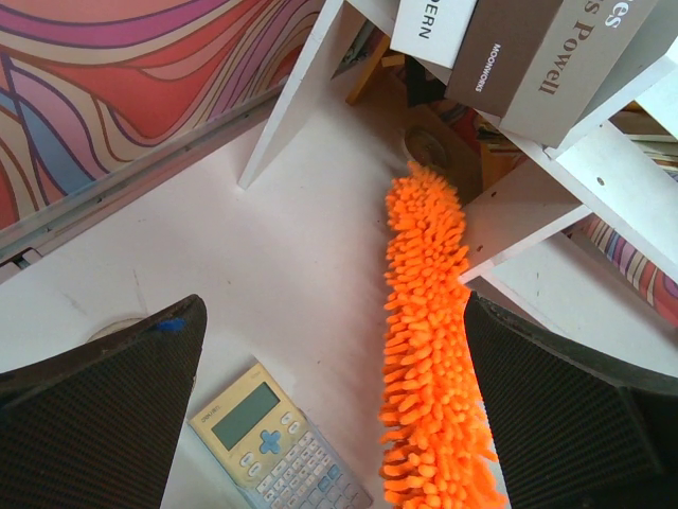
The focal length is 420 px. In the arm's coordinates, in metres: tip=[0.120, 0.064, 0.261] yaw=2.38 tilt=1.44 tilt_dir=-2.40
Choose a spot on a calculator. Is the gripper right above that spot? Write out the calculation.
Calculator: at (279, 460)
Going straight down, the gripper lands at: (191, 419)
Gap right in the picture ≈ 0.073 m
Gap up in the picture ≈ -0.029 m
Picture right, in the arm's axes = (cos(yaw), sin(yaw)) = (cos(2.38), sin(2.38)) = (-0.724, 0.690)
Picture up, in the arm's axes = (-sin(yaw), cos(yaw)) = (-0.690, -0.724)
Move = gap right · picture right + gap up · picture up = 0.073 · (-0.724, 0.690) + (-0.029) · (-0.690, -0.724) = (-0.033, 0.071) m
New position = tip + move = (0.120, 0.064) + (-0.033, 0.071) = (0.087, 0.135) m
Distance to move = √((-0.033)² + 0.071²) = 0.078 m
Lined up (within 0.02 m)? 0.078 ≥ 0.02, so no
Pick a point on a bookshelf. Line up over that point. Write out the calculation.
Bookshelf: at (596, 174)
Going straight down, the gripper lands at: (191, 419)
Gap right in the picture ≈ 0.240 m
Gap up in the picture ≈ 0.167 m
Picture right, in the arm's axes = (cos(yaw), sin(yaw)) = (cos(2.38), sin(2.38)) = (-0.724, 0.690)
Picture up, in the arm's axes = (-sin(yaw), cos(yaw)) = (-0.690, -0.724)
Move = gap right · picture right + gap up · picture up = 0.240 · (-0.724, 0.690) + 0.167 · (-0.690, -0.724) = (-0.289, 0.045) m
New position = tip + move = (0.120, 0.064) + (-0.289, 0.045) = (-0.169, 0.109) m
Distance to move = √((-0.289)² + 0.045²) = 0.292 m
Already lined up (within 0.02 m)? 0.292 ≥ 0.02, so no
